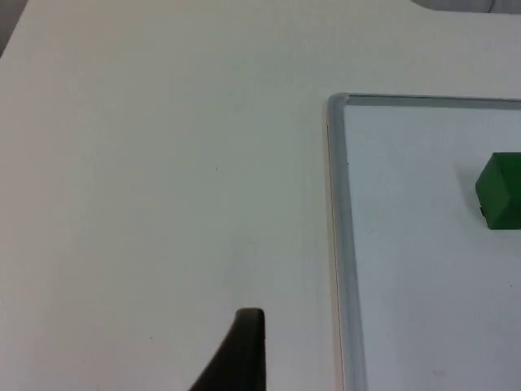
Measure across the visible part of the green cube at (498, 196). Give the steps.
True size ≈ 6.7 cm
Edge pixels: (498, 152), (498, 229)
Size in the image = 229 − 152 = 77 px
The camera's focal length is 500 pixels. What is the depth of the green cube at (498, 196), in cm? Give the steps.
Distance = focal length × true size ÷ size in the image = 500 × 6.7 ÷ 77 = 43.5 cm
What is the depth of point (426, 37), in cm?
61.1
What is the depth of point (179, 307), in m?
0.400
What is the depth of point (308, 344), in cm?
38.6
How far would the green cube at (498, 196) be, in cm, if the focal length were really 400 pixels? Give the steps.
Distance = focal length × true size ÷ size in the image = 400 × 6.7 ÷ 77 = 34.8 cm
